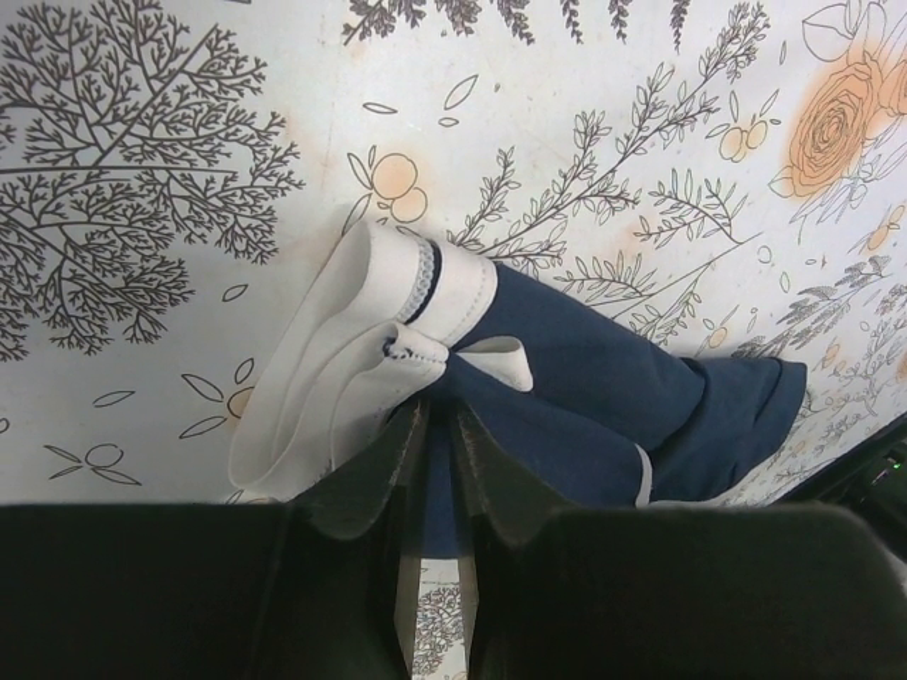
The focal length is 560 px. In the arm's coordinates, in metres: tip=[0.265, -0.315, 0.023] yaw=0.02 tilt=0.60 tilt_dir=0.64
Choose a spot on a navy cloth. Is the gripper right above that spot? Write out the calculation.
Navy cloth: at (706, 418)
Spot straight below the gripper: (437, 412)
Offset right in the image ≈ 0.112 m
Offset up in the image ≈ -0.041 m
Image right, in the arm's axes = (cos(yaw), sin(yaw)) = (cos(0.02), sin(0.02)) = (1.000, 0.020)
Image up, in the arm's axes = (-sin(yaw), cos(yaw)) = (-0.020, 1.000)
Move = offset right × image right + offset up × image up = 0.112 × (1.000, 0.020) + (-0.041) × (-0.020, 1.000) = (0.113, -0.039) m
Goal = tip + move = (0.265, -0.315) + (0.113, -0.039) = (0.378, -0.354) m
Length of the move = √(0.113² + (-0.039)²) = 0.120 m
Lined up (within 0.02 m)? 0.120 ≥ 0.02, so no
